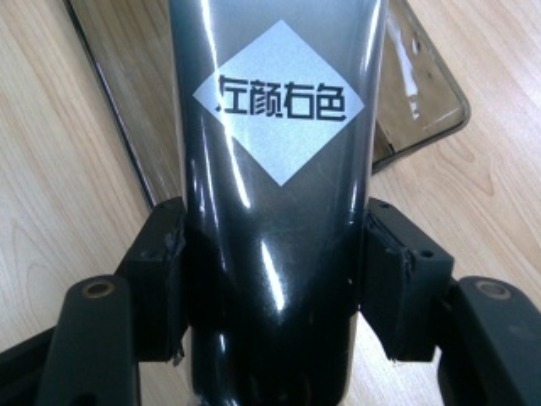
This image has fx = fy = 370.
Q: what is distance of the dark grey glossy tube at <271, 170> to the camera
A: Seen from the camera, the dark grey glossy tube at <271, 170> lies at a depth of 7 cm.
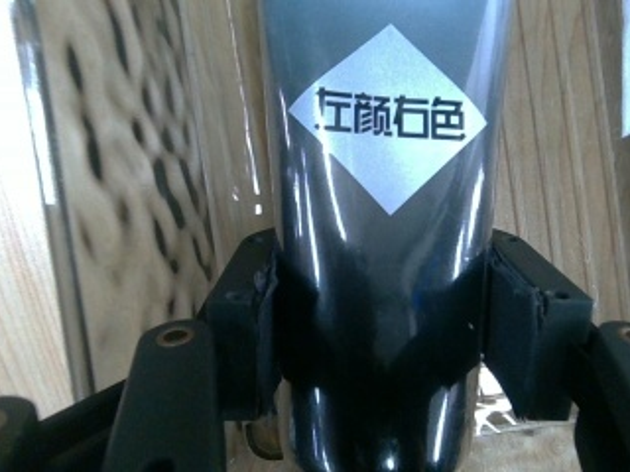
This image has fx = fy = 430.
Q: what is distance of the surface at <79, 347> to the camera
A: Seen from the camera, the surface at <79, 347> lies at a depth of 7 cm.
